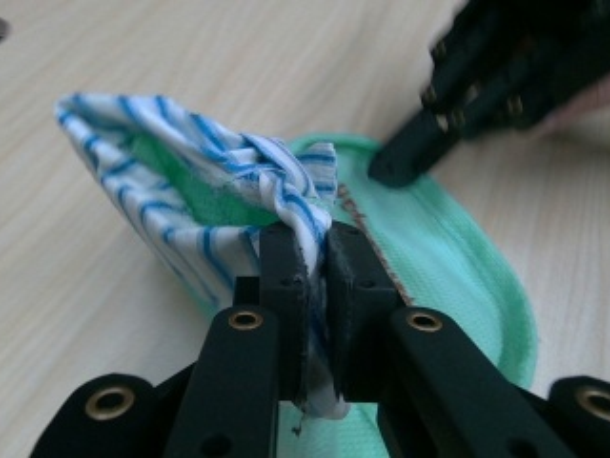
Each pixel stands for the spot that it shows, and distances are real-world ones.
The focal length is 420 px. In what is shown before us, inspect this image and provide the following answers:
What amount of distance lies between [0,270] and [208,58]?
0.195 meters

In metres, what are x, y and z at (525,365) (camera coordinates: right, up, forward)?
(0.098, -0.061, 0.193)

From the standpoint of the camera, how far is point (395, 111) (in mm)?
280

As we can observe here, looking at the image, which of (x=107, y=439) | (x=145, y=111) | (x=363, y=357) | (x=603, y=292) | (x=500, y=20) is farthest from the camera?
(x=603, y=292)

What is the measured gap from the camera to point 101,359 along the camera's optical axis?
0.590ft

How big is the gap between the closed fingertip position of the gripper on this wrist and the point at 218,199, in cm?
3.7

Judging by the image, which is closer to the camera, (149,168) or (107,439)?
(107,439)

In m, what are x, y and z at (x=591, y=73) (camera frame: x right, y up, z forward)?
(0.109, 0.059, 0.166)

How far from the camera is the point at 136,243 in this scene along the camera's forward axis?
0.212 m

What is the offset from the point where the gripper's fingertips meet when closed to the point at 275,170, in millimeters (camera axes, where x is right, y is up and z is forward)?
(-9, 24, 3)

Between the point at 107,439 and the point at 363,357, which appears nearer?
the point at 107,439

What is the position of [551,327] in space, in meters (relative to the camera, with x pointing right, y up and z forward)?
(0.119, -0.047, 0.208)

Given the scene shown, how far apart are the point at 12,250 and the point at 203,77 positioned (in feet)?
0.538

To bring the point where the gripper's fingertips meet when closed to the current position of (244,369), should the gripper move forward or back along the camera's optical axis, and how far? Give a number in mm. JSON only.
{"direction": "back", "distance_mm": 55}

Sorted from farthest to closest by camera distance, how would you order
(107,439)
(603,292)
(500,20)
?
(603,292) → (500,20) → (107,439)

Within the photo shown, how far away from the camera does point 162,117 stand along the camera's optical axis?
0.395 ft

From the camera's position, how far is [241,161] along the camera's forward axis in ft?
0.393

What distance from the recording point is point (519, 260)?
22.7 cm

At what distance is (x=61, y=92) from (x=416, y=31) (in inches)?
10.45

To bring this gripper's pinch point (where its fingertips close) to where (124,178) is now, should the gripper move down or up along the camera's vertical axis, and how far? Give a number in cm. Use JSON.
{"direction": "up", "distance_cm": 2.4}

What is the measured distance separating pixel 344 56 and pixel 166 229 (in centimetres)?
23.6

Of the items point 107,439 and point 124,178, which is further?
point 124,178

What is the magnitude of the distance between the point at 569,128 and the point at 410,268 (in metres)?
0.161

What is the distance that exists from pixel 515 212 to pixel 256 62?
0.198 meters

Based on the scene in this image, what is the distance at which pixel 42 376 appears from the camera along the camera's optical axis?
0.570ft

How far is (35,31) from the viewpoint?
0.982 feet

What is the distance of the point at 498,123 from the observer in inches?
7.27
